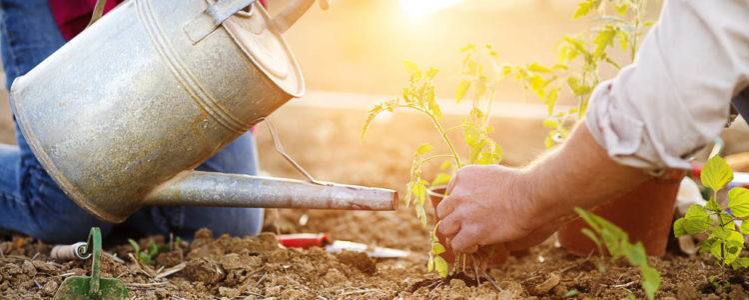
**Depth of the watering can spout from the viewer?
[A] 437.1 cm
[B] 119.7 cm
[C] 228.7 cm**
[B] 119.7 cm

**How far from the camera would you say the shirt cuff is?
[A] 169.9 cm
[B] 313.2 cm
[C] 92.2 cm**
[C] 92.2 cm

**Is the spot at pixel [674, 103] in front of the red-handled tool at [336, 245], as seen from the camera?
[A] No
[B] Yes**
[B] Yes

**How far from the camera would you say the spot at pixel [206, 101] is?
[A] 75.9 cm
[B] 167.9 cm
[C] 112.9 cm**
[C] 112.9 cm

